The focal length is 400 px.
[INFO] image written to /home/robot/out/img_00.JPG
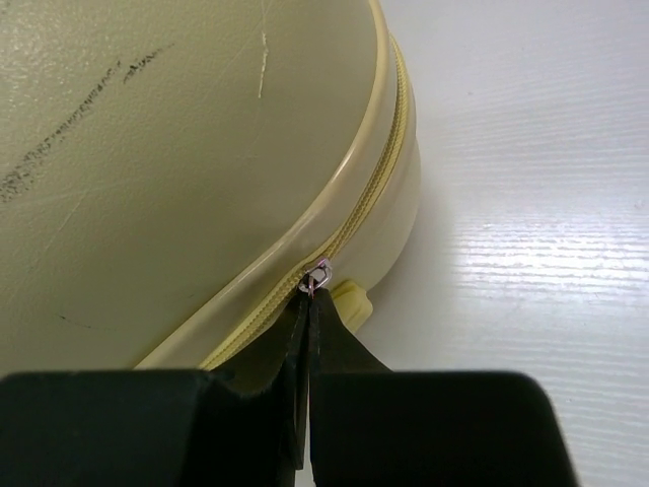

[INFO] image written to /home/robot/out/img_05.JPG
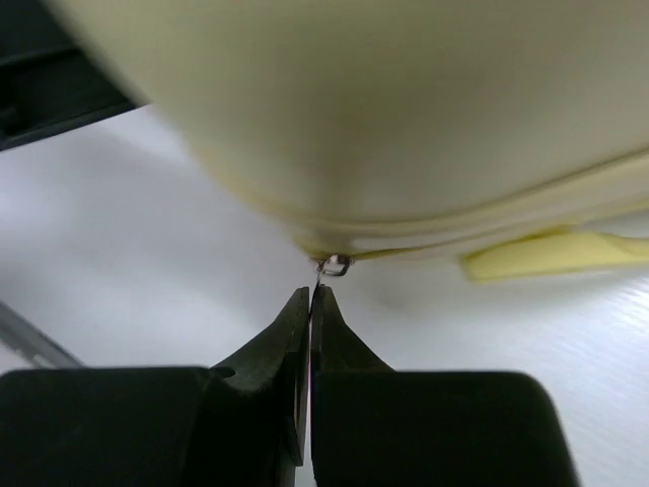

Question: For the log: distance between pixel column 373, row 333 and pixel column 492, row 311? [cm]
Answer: ~6.7 cm

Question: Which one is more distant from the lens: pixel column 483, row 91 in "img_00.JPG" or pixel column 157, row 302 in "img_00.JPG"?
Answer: pixel column 483, row 91 in "img_00.JPG"

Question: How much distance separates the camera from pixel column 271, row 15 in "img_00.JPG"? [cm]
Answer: ~10.8 cm

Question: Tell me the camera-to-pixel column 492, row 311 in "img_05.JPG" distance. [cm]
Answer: ~22.3 cm

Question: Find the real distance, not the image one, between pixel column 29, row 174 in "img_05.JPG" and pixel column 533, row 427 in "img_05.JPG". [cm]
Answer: ~41.8 cm

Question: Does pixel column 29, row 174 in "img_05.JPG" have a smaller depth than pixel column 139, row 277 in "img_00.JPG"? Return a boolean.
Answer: false

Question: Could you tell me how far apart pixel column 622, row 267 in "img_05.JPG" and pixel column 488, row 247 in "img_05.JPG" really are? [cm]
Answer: ~6.6 cm

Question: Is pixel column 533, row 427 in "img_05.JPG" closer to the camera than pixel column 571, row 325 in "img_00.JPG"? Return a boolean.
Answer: true

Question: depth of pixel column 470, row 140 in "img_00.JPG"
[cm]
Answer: ~26.4 cm

